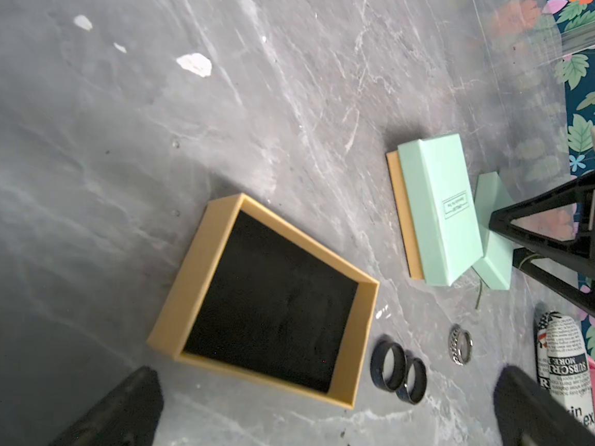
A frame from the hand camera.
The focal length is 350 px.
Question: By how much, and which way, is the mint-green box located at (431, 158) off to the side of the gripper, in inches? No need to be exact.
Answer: 2 in right.

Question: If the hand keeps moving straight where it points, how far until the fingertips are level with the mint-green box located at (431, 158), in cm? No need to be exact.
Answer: Approximately 12 cm.

